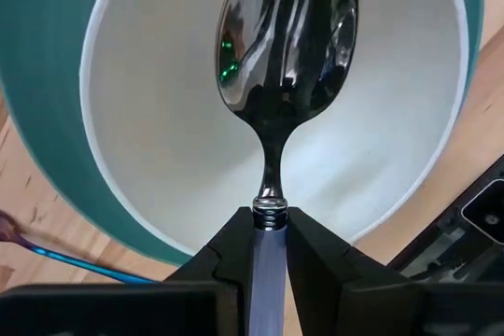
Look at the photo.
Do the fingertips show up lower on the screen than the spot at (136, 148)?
yes

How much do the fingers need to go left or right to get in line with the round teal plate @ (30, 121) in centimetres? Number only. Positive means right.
-11.6

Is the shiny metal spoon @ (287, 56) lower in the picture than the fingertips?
no

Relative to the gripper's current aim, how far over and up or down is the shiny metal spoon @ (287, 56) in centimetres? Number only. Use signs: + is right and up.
[0.3, 5.7]

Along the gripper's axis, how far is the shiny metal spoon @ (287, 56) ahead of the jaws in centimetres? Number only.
0.5

